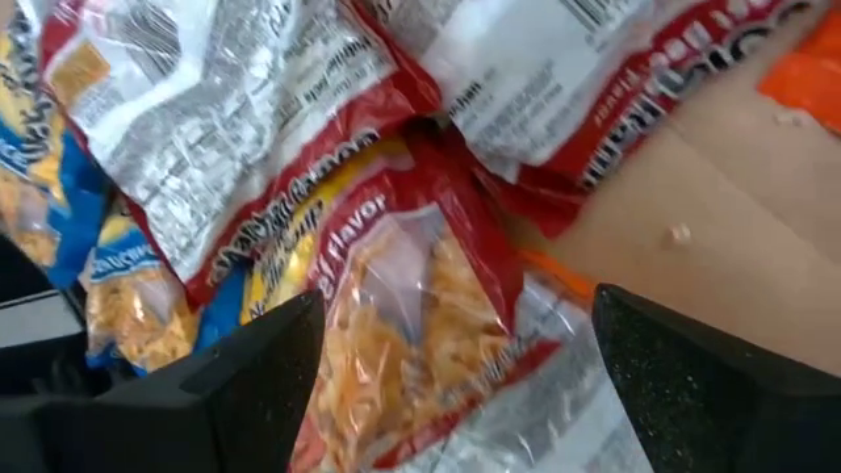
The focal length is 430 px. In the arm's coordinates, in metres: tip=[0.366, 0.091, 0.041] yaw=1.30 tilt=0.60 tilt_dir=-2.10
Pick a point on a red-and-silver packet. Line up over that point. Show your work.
Red-and-silver packet: at (421, 296)
Where the gripper would land: (484, 294)
Error right in the picture ≈ -0.016 m
Error up in the picture ≈ 0.000 m
Picture right, in the arm's axes = (cos(yaw), sin(yaw)) = (cos(1.30), sin(1.30)) = (0.267, 0.964)
Picture up, in the arm's axes = (-sin(yaw), cos(yaw)) = (-0.964, 0.267)
Move = error right × picture right + error up × picture up = -0.016 × (0.267, 0.964) + 0.000 × (-0.964, 0.267) = (-0.004, -0.015) m
Target = tip + move = (0.366, 0.091) + (-0.004, -0.015) = (0.362, 0.076) m
Distance to move = √((-0.004)² + (-0.015)²) = 0.016 m
Lined up before moving (within 0.02 m)? 0.016 < 0.02, so yes
